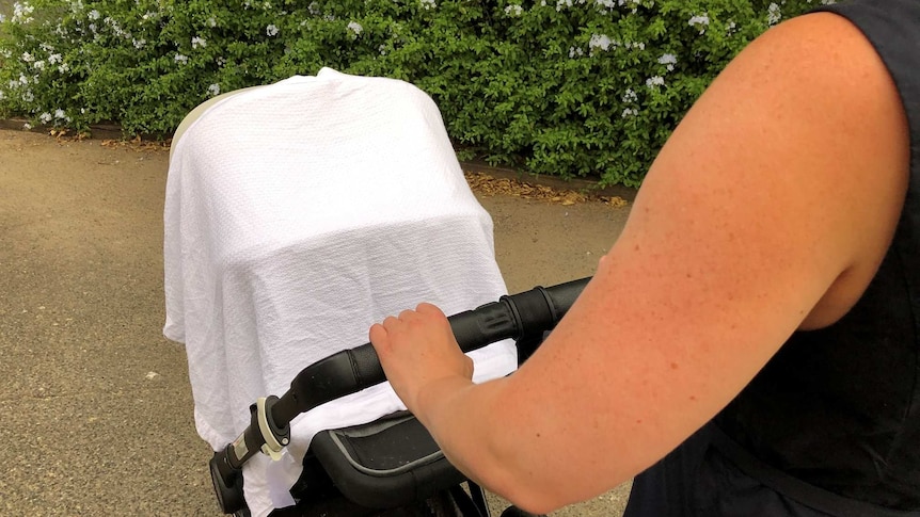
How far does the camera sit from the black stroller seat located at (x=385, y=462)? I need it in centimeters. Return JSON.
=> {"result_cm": 126}
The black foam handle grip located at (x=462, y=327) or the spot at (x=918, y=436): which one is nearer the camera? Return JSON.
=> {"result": "spot at (x=918, y=436)"}
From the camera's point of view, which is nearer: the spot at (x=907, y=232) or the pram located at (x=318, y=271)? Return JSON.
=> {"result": "spot at (x=907, y=232)"}
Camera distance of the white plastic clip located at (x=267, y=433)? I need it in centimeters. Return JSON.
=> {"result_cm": 120}
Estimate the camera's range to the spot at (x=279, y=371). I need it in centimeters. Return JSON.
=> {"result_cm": 132}
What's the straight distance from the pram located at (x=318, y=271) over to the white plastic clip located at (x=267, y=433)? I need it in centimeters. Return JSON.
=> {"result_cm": 23}
